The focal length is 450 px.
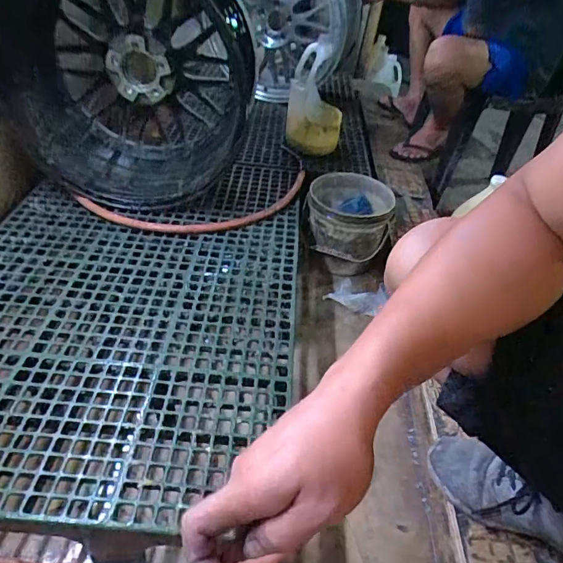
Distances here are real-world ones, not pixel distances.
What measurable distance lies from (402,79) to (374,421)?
2248 millimetres

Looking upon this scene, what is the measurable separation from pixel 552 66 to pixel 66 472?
157.2 cm

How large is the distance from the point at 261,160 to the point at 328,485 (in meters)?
1.07

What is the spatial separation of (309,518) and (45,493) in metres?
0.42

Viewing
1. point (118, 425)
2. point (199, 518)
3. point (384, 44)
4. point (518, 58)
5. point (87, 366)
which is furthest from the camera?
point (384, 44)

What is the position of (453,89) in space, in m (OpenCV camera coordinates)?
(0.498, -0.557, 1.297)

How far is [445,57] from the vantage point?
120.9 cm

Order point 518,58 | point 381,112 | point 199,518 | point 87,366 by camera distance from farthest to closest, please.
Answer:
point 381,112 → point 518,58 → point 87,366 → point 199,518

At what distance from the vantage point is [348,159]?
1.35 metres

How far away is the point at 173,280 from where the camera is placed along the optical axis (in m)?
0.84

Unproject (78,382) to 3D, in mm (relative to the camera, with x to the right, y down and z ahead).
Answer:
(-298, 148, 656)

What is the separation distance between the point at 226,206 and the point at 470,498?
0.75 metres

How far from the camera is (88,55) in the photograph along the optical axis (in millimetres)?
975

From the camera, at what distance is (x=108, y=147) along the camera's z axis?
1043 millimetres

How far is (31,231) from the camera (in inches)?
35.96

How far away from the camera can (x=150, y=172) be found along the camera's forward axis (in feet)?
3.50

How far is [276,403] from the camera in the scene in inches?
26.07

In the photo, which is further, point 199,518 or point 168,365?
point 168,365

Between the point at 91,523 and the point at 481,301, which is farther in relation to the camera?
the point at 91,523

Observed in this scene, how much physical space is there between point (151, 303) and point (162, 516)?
0.37m

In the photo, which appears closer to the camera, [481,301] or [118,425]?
[481,301]

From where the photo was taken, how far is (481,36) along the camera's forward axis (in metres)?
1.19

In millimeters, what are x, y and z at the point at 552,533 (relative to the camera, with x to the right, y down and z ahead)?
(331, 308, 547)
